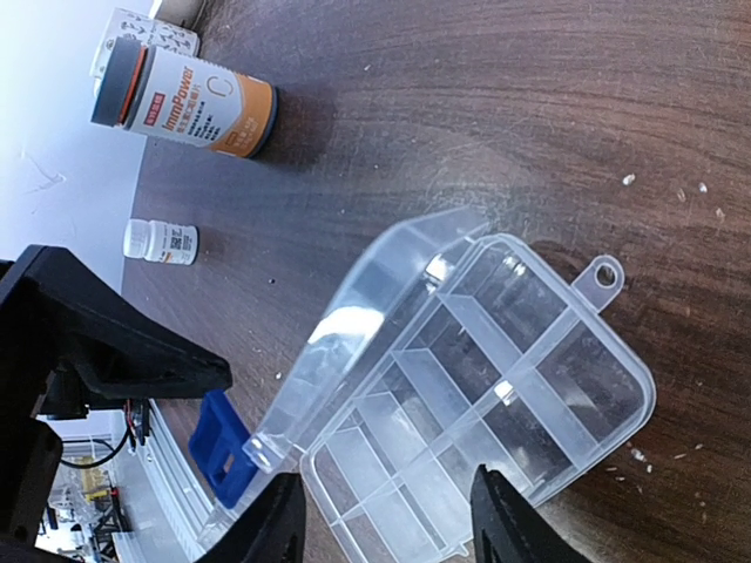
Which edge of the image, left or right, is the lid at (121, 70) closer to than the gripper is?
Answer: left
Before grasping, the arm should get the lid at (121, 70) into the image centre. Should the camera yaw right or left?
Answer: left
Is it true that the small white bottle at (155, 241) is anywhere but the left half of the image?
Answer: no
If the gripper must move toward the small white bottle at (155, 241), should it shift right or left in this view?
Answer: left
